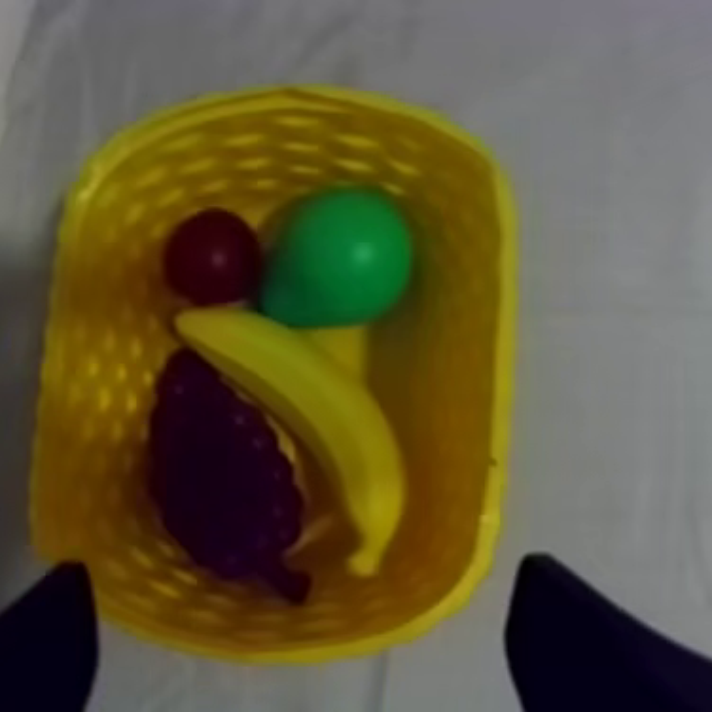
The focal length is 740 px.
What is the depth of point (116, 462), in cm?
33.4
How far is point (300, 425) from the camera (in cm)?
33.7
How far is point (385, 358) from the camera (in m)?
0.372
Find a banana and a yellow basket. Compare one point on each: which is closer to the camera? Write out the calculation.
Banana: at (324, 408), depth ≈ 33.5 cm
Yellow basket: at (78, 379), depth ≈ 29.8 cm
Comparison: 29.8 < 33.5
Closer: yellow basket
